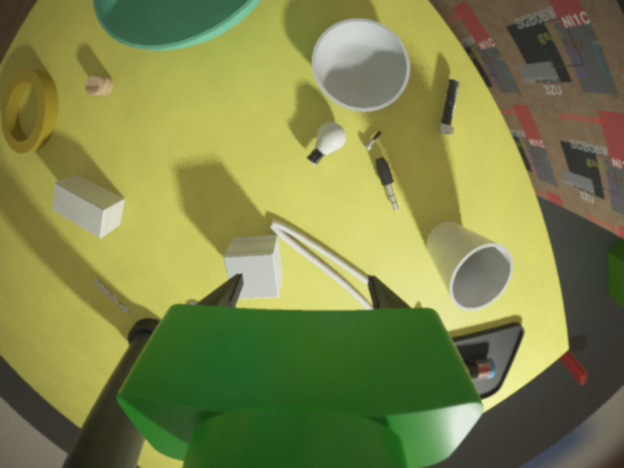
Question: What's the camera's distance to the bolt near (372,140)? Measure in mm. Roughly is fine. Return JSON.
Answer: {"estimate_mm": 268}

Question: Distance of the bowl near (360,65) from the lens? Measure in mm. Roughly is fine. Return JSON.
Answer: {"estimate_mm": 242}

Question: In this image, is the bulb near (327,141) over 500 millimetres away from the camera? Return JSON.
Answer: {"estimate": false}

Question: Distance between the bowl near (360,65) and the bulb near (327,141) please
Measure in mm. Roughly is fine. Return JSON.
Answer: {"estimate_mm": 83}

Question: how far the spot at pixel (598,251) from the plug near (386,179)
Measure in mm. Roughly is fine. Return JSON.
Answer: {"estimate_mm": 1722}

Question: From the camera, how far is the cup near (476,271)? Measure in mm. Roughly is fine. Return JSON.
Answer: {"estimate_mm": 281}

